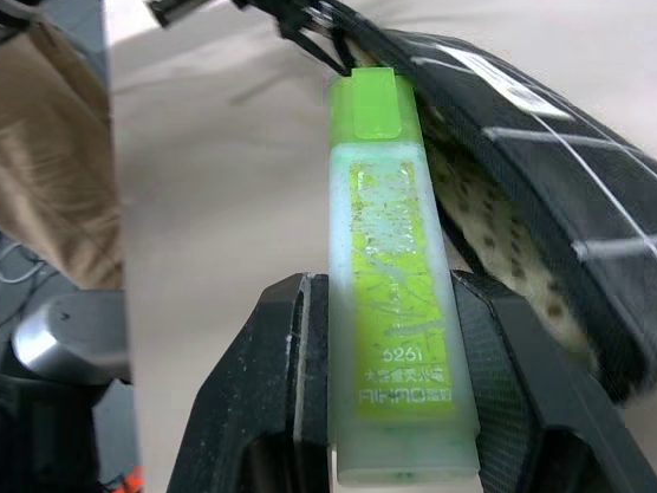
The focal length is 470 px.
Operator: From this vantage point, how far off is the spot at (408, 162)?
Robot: approximately 10.9 cm
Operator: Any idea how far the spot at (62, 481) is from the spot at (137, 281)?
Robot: approximately 15.9 cm
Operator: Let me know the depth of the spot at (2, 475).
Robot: approximately 27.3 cm
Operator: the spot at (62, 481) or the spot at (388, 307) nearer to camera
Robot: the spot at (388, 307)
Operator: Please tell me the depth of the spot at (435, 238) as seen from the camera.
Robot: approximately 9.4 cm
